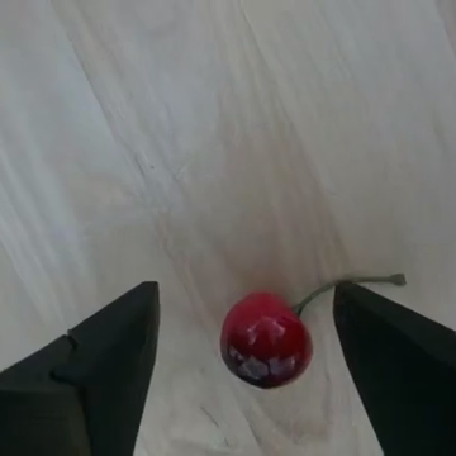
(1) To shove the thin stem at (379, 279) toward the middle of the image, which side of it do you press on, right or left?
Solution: Right.
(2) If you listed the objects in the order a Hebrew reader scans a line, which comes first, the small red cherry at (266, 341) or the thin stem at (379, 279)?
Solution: The thin stem.
